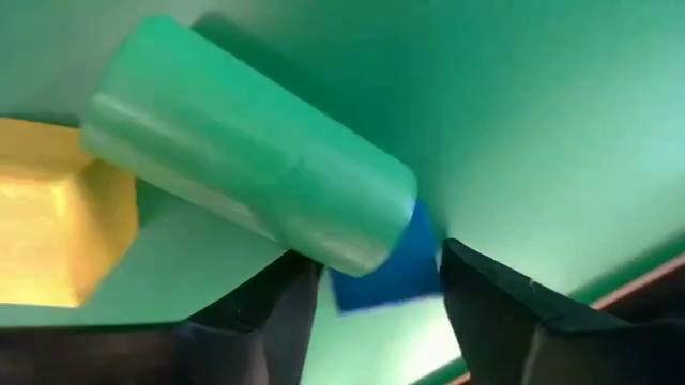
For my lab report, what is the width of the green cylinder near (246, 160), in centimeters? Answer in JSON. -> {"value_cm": 3.0}
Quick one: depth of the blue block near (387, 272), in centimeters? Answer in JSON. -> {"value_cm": 9.6}
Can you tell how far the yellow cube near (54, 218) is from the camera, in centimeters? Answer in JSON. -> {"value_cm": 6.4}
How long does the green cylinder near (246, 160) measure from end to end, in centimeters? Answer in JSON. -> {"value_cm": 6.2}
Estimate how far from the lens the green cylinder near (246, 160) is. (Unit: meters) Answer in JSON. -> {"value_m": 0.065}
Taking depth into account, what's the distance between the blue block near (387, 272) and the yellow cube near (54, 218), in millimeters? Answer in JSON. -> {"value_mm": 75}
